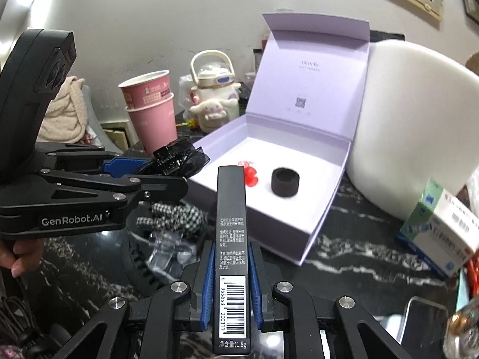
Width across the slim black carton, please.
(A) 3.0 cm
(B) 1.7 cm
B
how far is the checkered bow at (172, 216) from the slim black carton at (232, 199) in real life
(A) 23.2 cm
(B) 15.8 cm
B
